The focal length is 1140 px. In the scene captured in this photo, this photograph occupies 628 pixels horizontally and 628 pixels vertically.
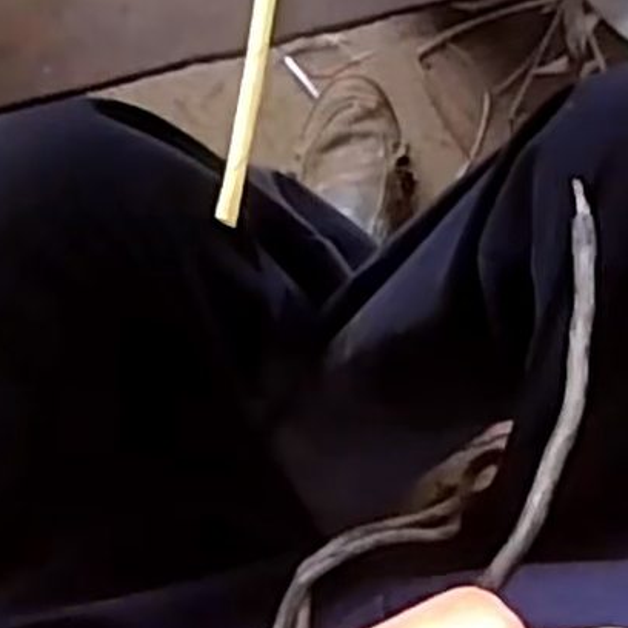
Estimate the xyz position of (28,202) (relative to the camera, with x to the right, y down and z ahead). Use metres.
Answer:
(-0.119, -0.047, 0.468)

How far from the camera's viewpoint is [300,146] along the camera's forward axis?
3.109ft

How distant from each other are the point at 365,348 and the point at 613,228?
0.201 meters

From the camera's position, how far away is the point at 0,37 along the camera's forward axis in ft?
1.033

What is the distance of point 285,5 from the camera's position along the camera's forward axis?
1.054 feet

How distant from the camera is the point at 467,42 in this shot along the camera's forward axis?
3.259 ft

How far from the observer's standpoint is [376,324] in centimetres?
65.3

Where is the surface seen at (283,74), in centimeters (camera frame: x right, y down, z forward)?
(-2.7, -20.7, 98.4)

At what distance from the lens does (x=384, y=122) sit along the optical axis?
3.066 ft

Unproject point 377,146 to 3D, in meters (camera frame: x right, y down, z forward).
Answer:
(0.051, -0.136, 0.932)

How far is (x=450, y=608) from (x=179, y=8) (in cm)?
19.8

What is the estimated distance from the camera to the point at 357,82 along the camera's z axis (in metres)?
0.939

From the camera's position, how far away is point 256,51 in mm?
313

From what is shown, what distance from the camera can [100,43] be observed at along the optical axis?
318mm

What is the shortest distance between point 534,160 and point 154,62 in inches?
10.75
